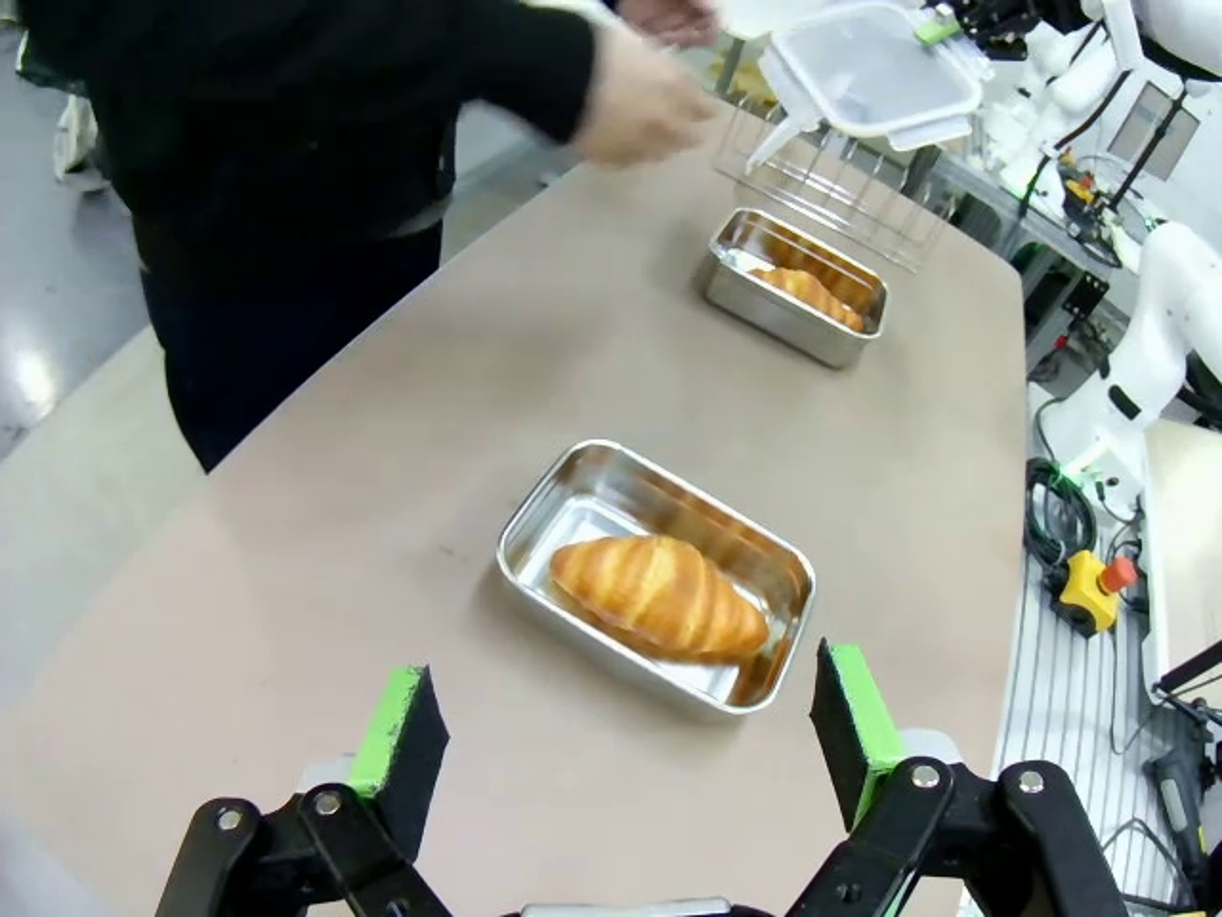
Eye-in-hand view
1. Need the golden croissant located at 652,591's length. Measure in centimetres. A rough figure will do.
close to 12 cm
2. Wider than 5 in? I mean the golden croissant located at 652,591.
no
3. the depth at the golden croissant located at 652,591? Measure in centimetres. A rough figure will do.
It's 42 cm away.
